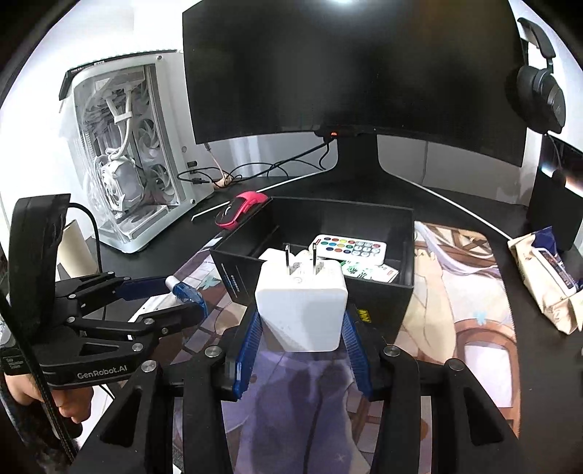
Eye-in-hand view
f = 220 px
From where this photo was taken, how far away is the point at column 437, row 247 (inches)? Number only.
10.6

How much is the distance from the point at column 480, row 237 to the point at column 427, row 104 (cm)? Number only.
21.5

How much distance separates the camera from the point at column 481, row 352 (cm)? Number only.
14.1

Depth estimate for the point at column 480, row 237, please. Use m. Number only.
0.269

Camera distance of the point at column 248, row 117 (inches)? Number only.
13.1

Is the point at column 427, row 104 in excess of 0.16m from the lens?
yes

